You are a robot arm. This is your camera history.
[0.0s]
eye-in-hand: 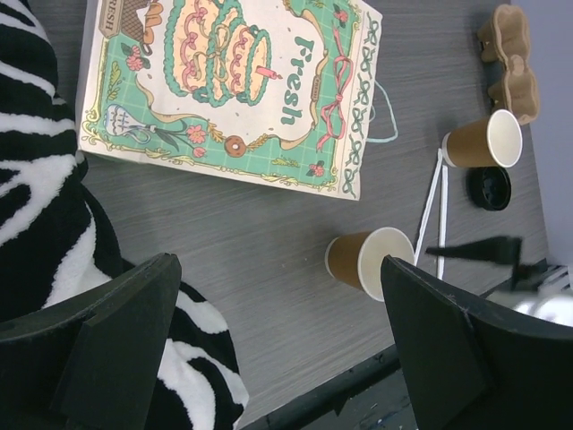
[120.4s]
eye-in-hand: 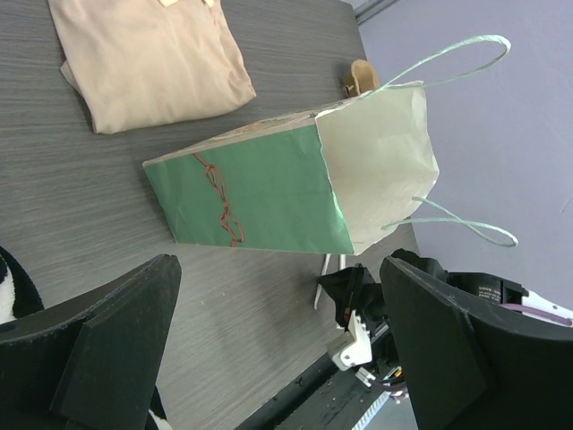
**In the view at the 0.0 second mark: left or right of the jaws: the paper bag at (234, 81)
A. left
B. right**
A. left

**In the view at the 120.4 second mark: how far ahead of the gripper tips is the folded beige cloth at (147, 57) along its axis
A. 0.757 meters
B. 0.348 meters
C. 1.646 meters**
B. 0.348 meters

